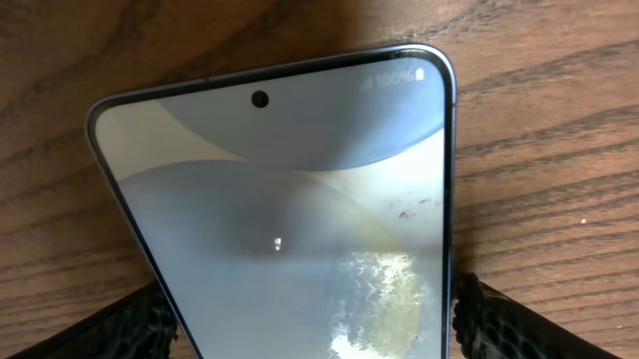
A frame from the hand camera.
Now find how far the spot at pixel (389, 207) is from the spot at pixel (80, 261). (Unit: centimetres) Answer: Roughly 8.8 cm.
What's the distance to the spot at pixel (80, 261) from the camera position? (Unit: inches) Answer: Roughly 3.6 in from the viewpoint.
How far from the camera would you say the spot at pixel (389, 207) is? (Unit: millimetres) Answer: That's 80 mm.
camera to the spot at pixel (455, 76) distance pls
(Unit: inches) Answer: The depth is 2.8 in.
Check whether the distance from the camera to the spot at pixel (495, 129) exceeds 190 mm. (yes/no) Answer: No.
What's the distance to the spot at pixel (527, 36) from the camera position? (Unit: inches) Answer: Its depth is about 2.7 in.
